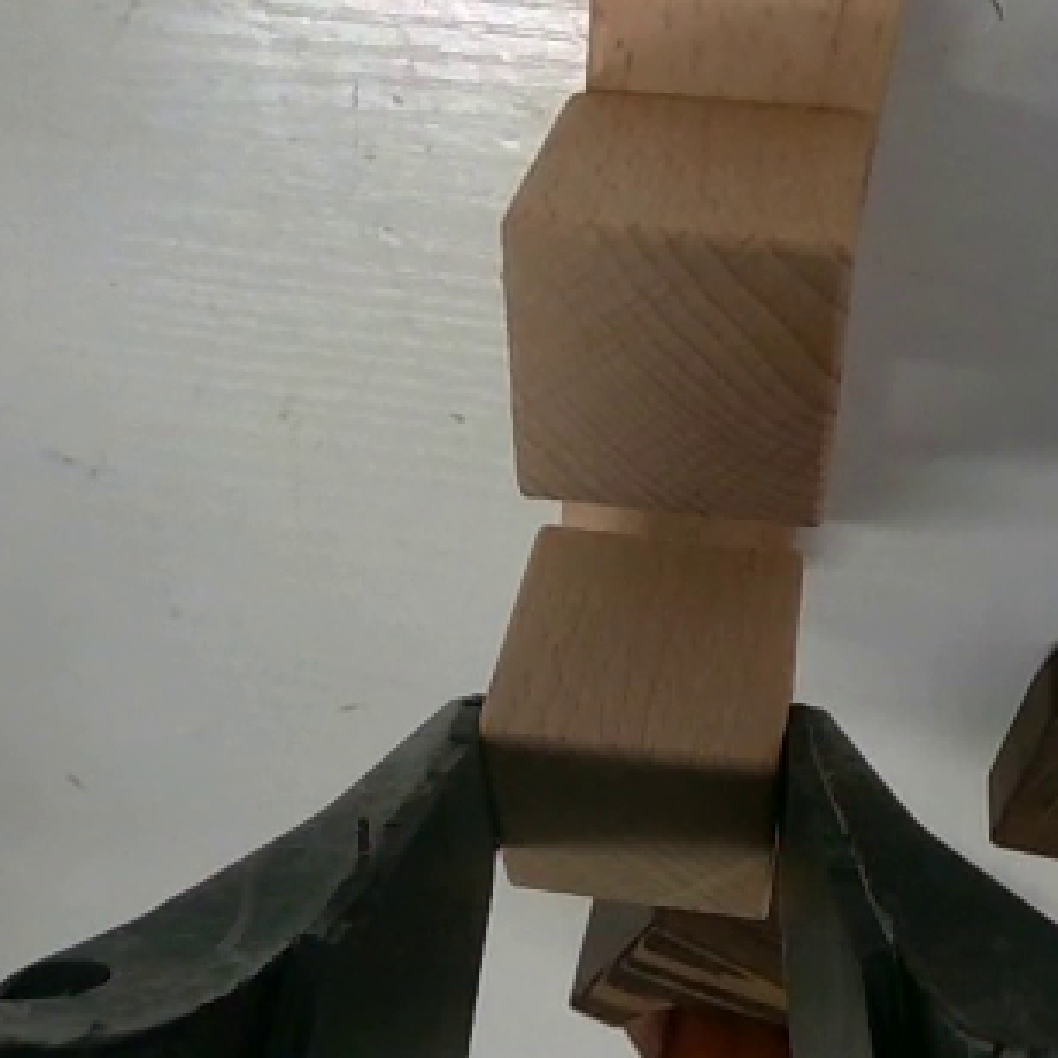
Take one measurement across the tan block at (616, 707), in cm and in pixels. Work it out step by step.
Physical size ≈ 3.0 cm
Edges: (487, 693), (785, 727)
Apparent size = √((785 - 487)² + (727 - 693)²) = 300 px
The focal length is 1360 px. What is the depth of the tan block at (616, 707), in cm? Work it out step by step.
Distance = focal length × physical size / apparent size = 1360 × 3.0 / 300 = 13.6 cm
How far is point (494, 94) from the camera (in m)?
0.153
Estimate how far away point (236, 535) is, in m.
0.203
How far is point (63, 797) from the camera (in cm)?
25.3
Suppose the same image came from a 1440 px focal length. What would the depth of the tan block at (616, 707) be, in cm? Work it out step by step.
Distance = focal length × physical size / apparent size = 1440 × 3.0 / 300 = 14.4 cm
